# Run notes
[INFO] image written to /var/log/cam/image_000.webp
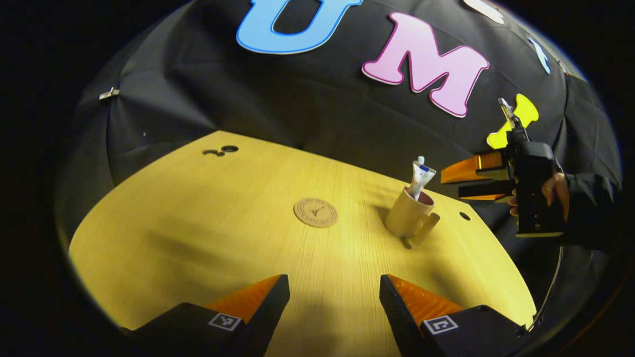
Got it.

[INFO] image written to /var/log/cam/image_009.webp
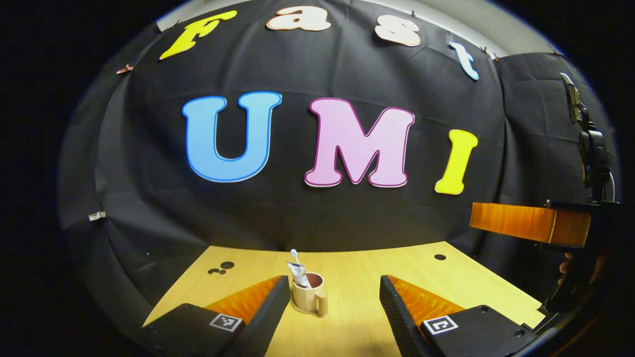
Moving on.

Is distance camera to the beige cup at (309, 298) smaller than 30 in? Yes.
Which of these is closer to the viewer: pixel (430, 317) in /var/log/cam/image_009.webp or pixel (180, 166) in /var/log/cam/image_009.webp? Pixel (430, 317) in /var/log/cam/image_009.webp.
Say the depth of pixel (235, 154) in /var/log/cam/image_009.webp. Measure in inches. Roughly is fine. 22 in.
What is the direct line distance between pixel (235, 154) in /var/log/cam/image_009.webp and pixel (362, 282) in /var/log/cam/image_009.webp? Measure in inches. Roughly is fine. 24 in.
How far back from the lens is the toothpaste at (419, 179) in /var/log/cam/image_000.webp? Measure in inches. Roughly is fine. 13 in.
